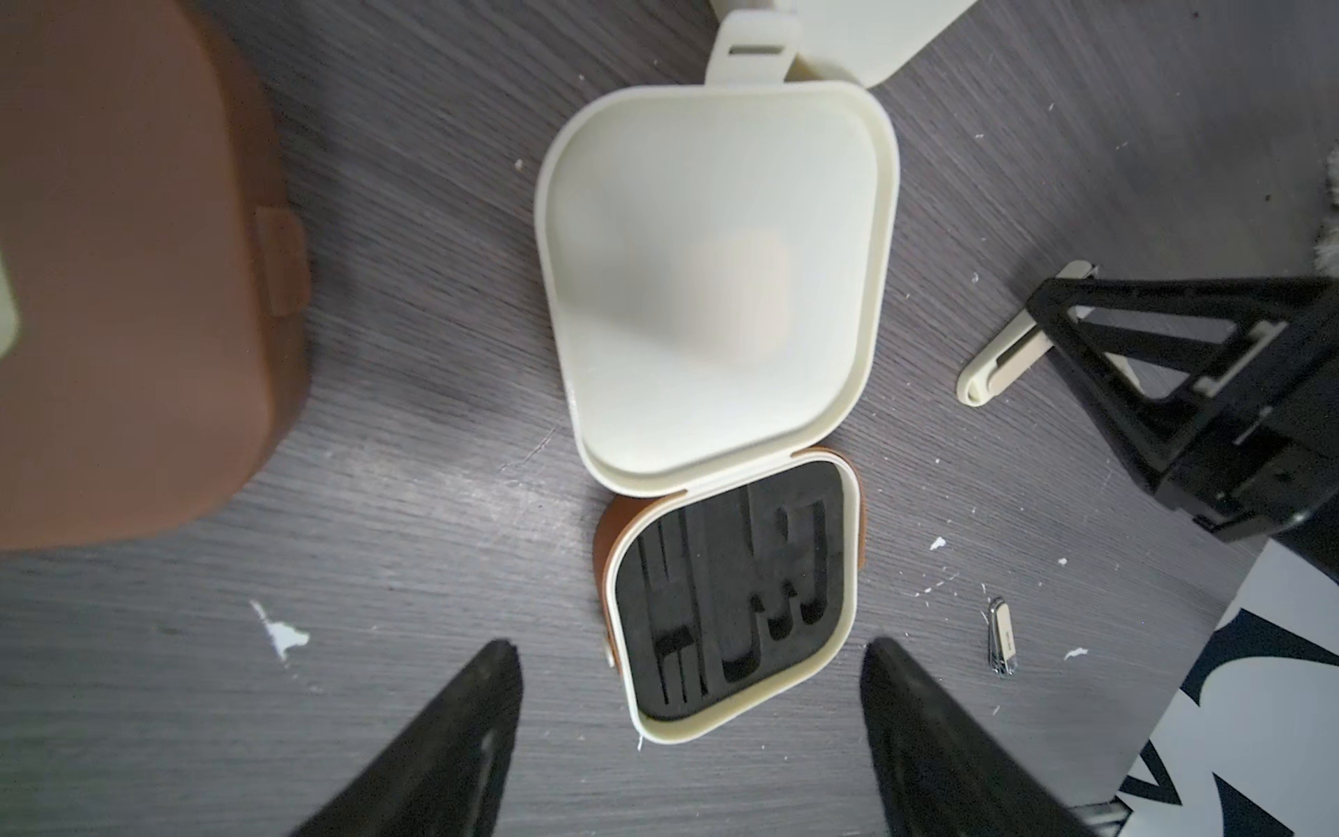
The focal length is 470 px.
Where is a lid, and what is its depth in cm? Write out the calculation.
Location: (718, 196)
Edge pixels: (694, 86), (769, 459)
Size in pixels = √((769 − 694)² + (459 − 86)²) = 380 px
Physical size ≈ 10.6 cm
Depth = focal length × physical size / size in pixels = 470 × 10.6 / 380 = 13.1 cm
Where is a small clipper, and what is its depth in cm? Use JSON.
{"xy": [1001, 655], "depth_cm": 30.2}
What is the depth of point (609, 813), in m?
0.208
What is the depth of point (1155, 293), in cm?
17.1
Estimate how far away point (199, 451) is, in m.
0.096
